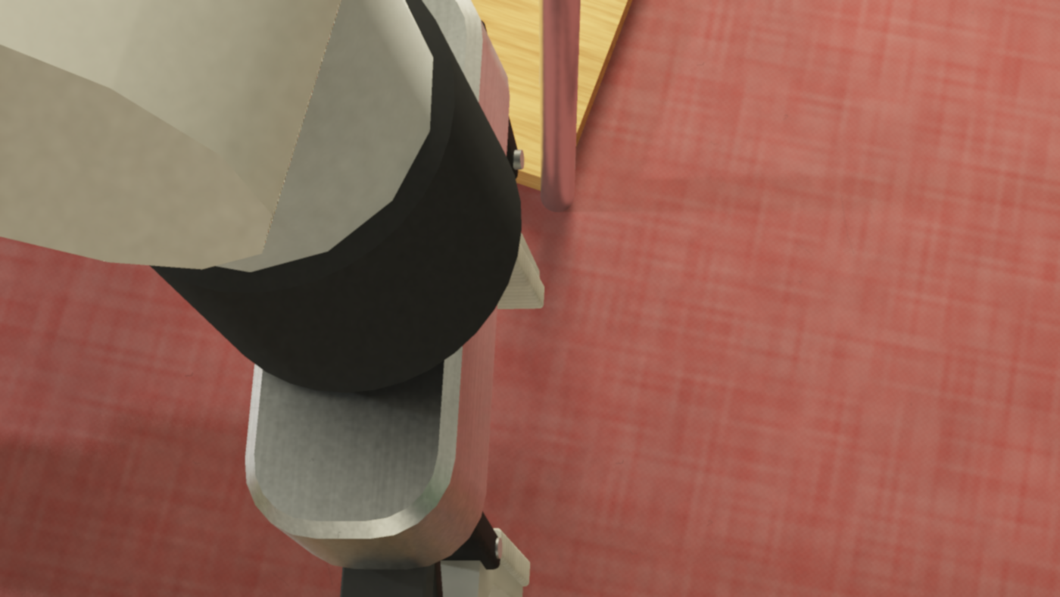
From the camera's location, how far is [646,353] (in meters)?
0.882

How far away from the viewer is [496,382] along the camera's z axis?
87.9 centimetres

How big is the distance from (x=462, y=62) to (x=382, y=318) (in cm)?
6.9

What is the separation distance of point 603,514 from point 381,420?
510 millimetres

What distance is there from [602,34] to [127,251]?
0.661 m

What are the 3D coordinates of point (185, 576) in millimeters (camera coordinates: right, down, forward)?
(-143, 116, 853)

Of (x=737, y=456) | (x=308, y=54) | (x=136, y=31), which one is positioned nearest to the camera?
(x=136, y=31)

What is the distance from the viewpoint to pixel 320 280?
0.310 metres

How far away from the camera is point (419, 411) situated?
0.357m

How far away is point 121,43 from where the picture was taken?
21.4 cm

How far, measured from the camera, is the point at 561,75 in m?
0.768

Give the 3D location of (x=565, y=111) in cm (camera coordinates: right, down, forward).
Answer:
(1.4, -7.3, 80.1)

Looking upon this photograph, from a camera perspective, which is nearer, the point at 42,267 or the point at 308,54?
the point at 308,54

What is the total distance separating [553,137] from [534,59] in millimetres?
95

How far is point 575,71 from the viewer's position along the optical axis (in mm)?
772

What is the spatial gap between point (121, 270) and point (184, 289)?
1.934 feet

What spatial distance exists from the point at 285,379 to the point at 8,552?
0.536 metres

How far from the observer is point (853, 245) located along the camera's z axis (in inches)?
35.32

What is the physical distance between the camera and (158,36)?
0.715 ft

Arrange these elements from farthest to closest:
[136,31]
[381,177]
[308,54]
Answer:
[381,177]
[308,54]
[136,31]

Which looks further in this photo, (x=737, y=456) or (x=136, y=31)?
(x=737, y=456)

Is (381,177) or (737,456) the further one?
(737,456)

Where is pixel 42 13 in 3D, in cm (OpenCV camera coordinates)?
(-5.0, -2.9, 21.2)
